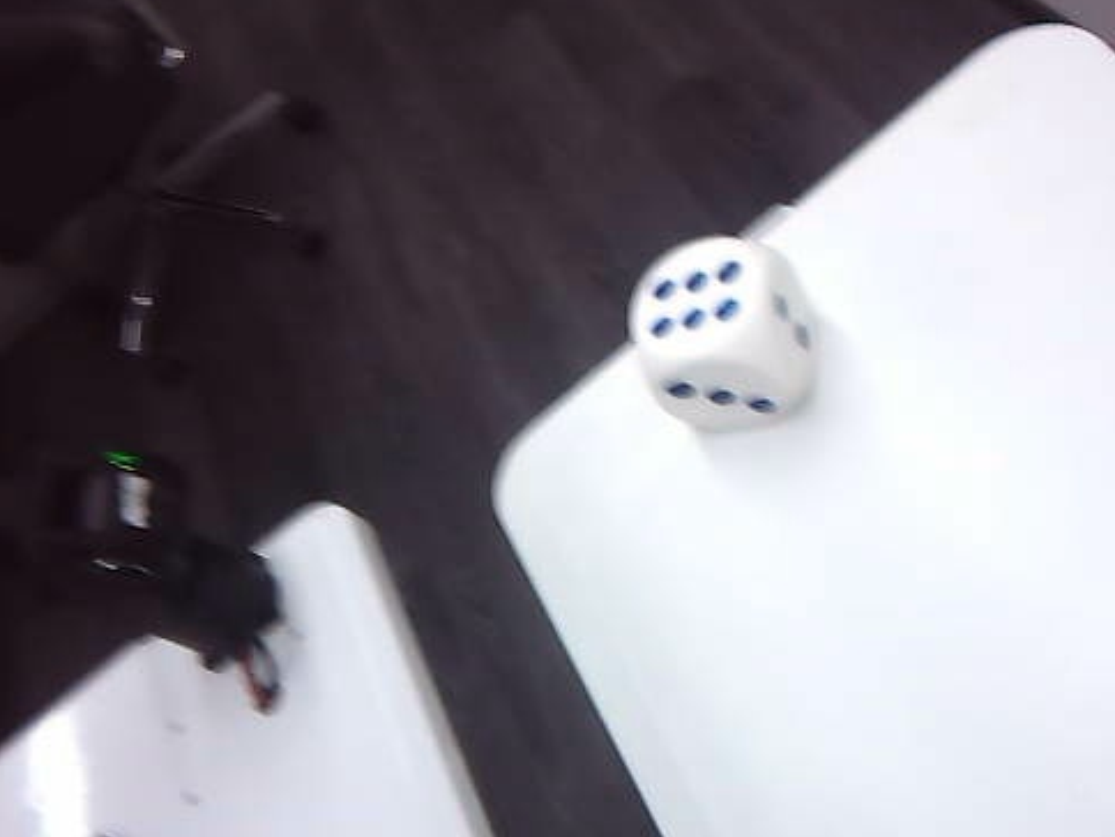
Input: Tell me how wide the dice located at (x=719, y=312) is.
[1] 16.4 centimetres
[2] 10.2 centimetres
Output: 2
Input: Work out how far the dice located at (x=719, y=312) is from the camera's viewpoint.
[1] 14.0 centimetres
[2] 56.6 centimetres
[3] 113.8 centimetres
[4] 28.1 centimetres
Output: 2
